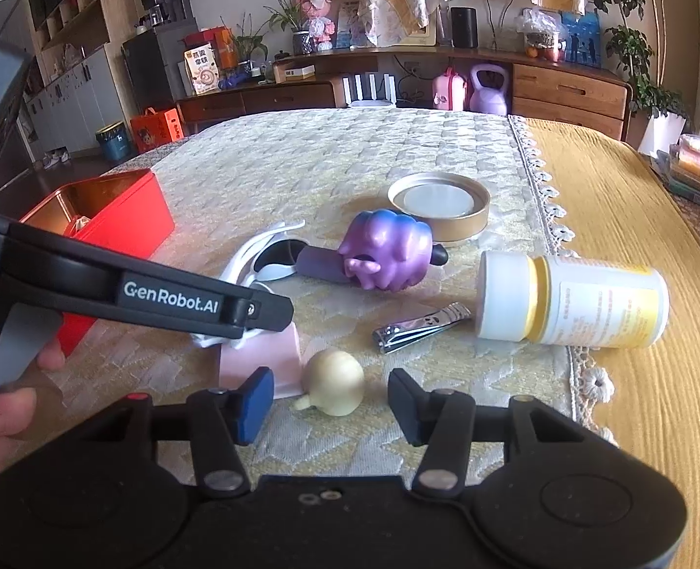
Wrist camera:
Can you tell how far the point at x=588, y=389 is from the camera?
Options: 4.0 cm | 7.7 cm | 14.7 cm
14.7 cm
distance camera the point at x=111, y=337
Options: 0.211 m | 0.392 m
0.211 m
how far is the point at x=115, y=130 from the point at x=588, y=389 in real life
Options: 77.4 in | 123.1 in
123.1 in
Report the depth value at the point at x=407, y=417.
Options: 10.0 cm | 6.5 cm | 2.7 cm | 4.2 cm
10.0 cm
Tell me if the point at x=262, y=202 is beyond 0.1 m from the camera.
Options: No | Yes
Yes
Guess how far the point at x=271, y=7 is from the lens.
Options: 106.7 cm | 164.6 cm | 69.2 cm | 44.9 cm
164.6 cm
